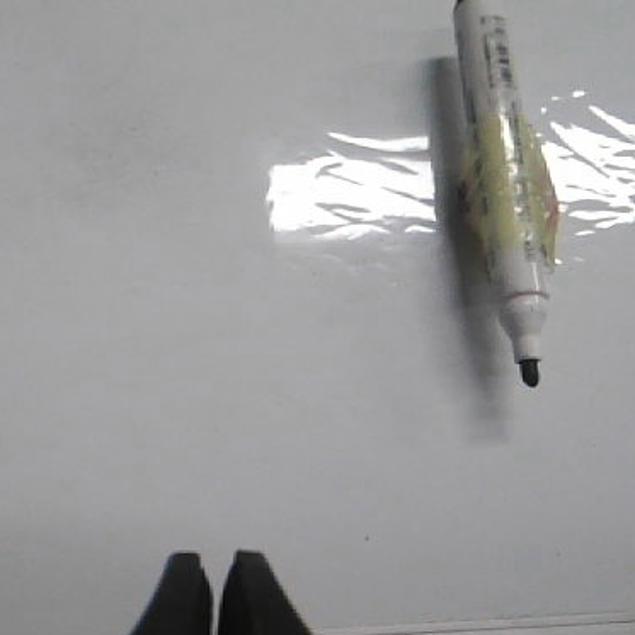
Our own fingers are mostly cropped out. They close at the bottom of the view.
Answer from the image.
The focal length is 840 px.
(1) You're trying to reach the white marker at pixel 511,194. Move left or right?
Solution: right
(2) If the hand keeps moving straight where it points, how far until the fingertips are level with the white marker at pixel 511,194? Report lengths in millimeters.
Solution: 146
